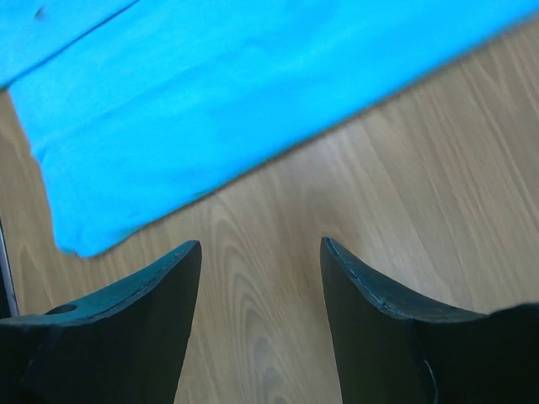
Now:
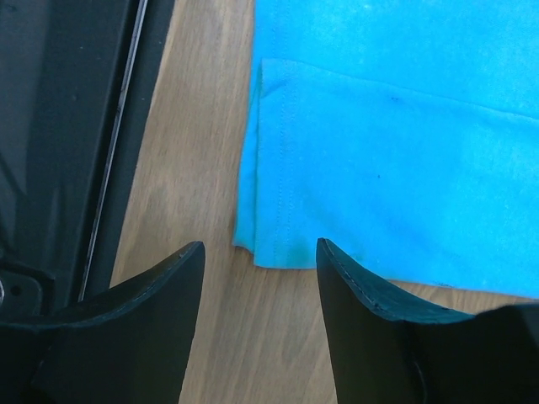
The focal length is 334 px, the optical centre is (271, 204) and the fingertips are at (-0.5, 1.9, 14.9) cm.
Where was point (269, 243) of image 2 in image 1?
[84, 238]
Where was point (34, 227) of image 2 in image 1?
out of view
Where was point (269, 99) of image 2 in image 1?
[44, 161]
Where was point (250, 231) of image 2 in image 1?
[65, 238]
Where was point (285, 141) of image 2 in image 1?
[65, 176]
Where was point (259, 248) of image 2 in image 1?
[77, 245]
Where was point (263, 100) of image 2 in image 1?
[42, 164]
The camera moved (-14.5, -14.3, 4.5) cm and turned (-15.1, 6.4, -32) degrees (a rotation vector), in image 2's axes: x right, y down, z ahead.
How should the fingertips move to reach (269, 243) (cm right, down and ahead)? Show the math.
Match in image 1: (84, 238)
Lens distortion: small
Without the rotation = (84, 238) rotated by (15.1, -6.4, 32) degrees = (59, 23)
Parallax in y = 23 - 243 = -220 px
Pixels from centre = 23 - 204 = -181 px
Depth = (focal length × move down - pixels from centre × move ahead) / parallax = (334 × (-14.3) - (-181) × 4.5) / (-220) = (-4776.2 - (-814.5)) / (-220) = -3961.7 / (-220) = 18.0 cm
Right of the camera = (x - centre x) × depth / focal length = (269 - 271) × 18.0 / 334 = -0.1 cm
Down from the camera = (y - centre y) × depth / focal length = (243 - 204) × 18.0 / 334 = 2.1 cm
Offset = (right, down, depth) - fingertips = (-0.1, 2.1, 18.0) - (-0.5, 1.9, 14.9) = (0.4, 0.2, 3.1) cm
Between the fingers? no
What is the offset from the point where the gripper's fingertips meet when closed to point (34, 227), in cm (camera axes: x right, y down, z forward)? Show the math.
Match in image 1: out of view, so can't triangulate
Estimated depth ≈ 18.9 cm
Right of the camera ≈ -13.6 cm
Down from the camera ≈ 1.3 cm
Offset = (right, down, depth) - fingertips = (-13.6, 1.3, 18.9) - (-0.5, 1.9, 14.9) = (-13.1, -0.6, 4.0) cm
Between the fingers? no
